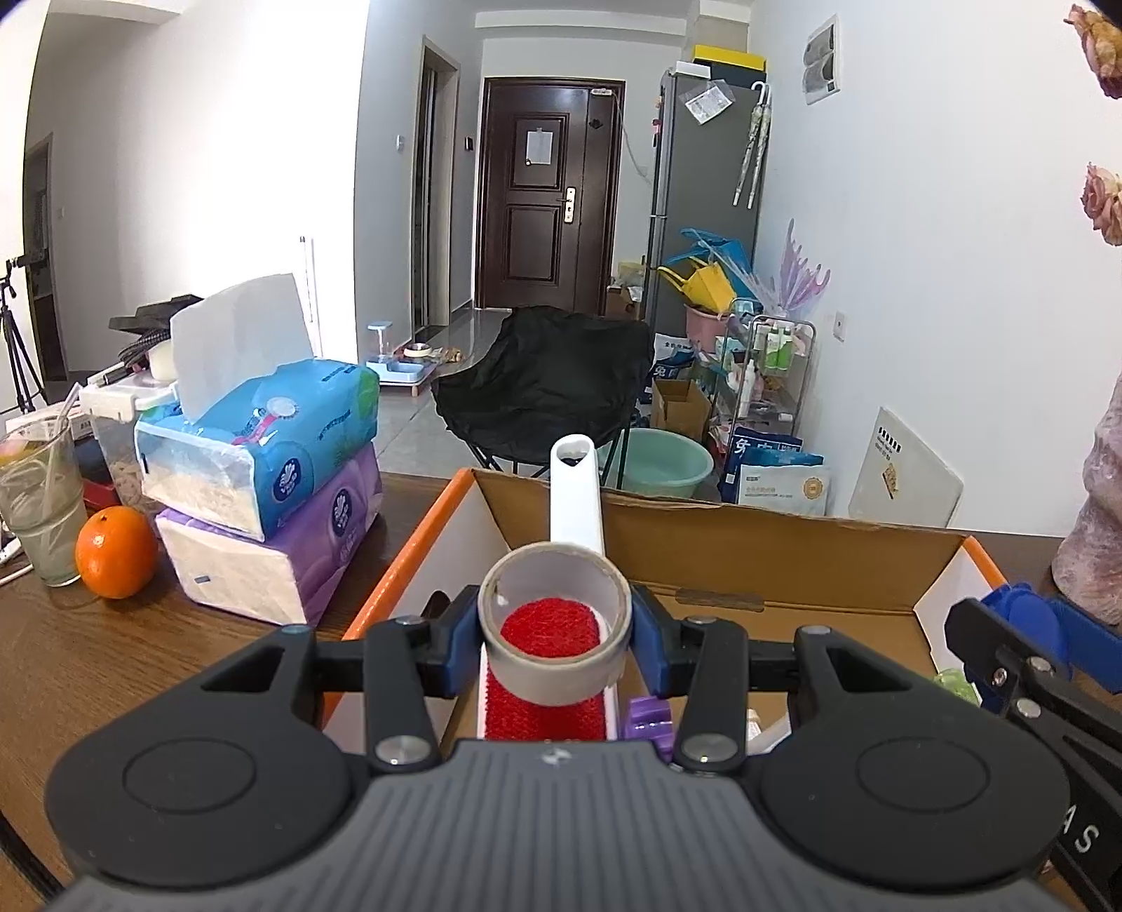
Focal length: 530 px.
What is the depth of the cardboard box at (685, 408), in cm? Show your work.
Physical span ≈ 22.8 cm
Endpoints: (653, 401), (708, 414)
Apparent span = √((708 - 653)² + (414 - 401)²) = 57 px
Distance from the camera = focal length · physical span / apparent span = 530 · 22.8 / 57 = 212.0 cm
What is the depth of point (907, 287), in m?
1.065
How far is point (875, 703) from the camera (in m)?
0.062
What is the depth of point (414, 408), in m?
2.420
